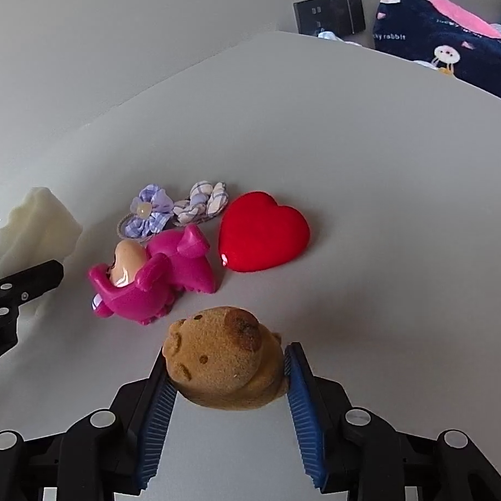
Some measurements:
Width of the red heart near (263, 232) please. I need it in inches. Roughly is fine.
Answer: 2 inches, roughly.
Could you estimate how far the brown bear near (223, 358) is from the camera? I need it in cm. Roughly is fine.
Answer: 9 centimetres.
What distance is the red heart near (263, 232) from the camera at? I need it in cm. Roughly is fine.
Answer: Estimated at 16 centimetres.
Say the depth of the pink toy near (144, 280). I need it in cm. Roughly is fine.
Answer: It's roughly 15 centimetres from the lens.
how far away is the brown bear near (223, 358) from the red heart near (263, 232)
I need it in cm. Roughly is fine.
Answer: 9 centimetres
